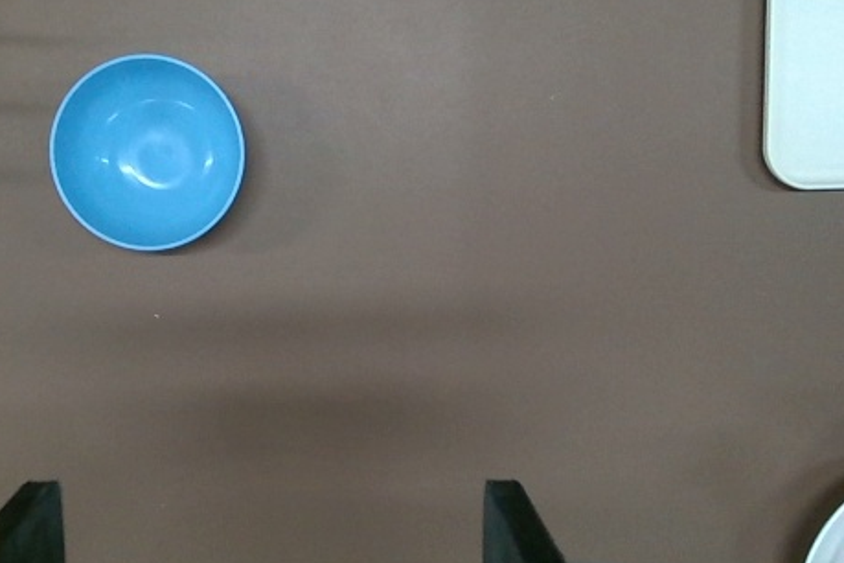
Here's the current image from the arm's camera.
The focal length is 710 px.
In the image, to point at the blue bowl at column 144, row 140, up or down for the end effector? up
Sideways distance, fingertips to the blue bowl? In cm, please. 12.2 left
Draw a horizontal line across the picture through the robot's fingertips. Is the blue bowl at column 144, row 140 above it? yes
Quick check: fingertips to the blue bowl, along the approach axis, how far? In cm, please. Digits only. 37.5
